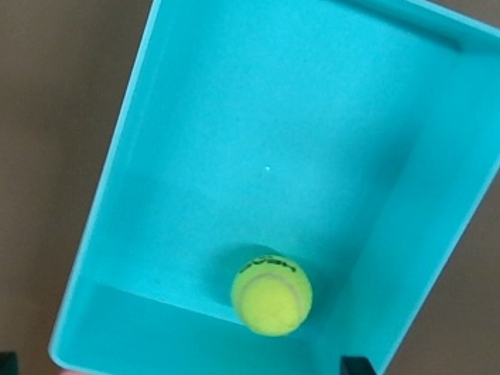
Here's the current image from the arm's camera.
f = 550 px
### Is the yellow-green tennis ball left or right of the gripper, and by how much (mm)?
For the yellow-green tennis ball: 54 mm right.

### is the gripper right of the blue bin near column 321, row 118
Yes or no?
no

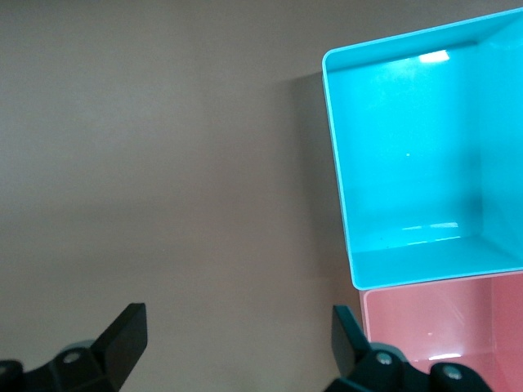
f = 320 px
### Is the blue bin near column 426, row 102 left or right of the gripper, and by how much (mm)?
For the blue bin: 258 mm right.

